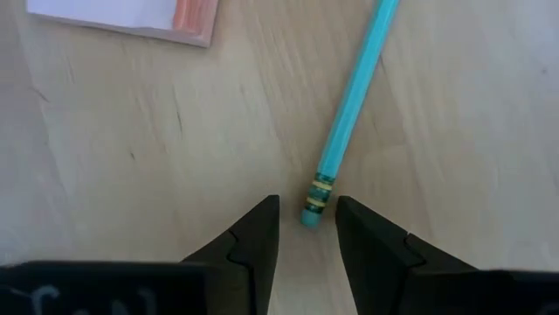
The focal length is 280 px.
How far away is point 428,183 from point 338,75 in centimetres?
5.2

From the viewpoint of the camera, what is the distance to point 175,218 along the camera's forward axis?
0.111 meters

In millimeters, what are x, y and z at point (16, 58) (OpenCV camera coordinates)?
(-109, -42, 115)

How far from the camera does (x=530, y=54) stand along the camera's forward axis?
0.326ft

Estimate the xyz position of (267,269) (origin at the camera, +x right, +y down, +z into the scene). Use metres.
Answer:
(-0.004, 0.030, 0.078)

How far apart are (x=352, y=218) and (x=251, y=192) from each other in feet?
0.130

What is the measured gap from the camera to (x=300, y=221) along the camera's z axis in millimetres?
107

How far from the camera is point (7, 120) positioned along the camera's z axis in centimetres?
11.6

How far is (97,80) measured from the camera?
0.113 meters

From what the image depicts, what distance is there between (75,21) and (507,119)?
0.168 m

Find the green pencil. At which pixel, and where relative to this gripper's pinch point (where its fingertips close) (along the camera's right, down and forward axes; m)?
[351,118], offset (0.015, -0.034, -0.008)

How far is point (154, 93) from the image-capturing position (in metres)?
0.111

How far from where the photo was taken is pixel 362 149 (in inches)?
4.13

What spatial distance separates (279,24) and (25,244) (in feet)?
0.449

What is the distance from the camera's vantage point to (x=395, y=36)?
0.103 meters
